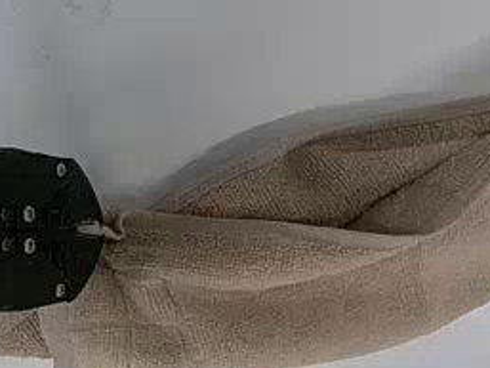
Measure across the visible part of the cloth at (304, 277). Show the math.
Physical span ≈ 13.8 cm
Endpoints: (276, 138), (322, 360)
Apparent span = √((322 - 276)² + (360 - 138)²) = 227 px
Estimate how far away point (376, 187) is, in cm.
22.7
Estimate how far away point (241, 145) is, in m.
0.22
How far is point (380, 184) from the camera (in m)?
0.23
